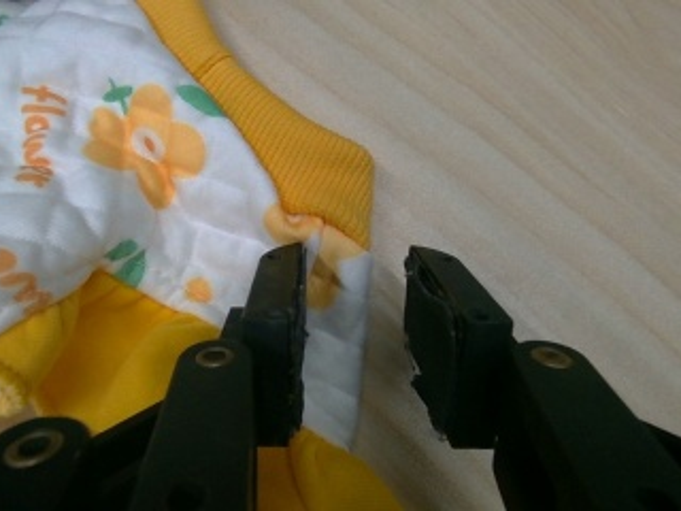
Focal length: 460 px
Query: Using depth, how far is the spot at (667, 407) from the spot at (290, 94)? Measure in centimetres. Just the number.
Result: 12.5
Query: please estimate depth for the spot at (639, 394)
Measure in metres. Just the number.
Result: 0.116
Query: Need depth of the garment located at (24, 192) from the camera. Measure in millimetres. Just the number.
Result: 78
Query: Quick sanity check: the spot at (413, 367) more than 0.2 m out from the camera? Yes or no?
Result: no
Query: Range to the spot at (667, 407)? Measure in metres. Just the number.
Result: 0.116
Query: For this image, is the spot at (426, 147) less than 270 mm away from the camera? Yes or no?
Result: yes
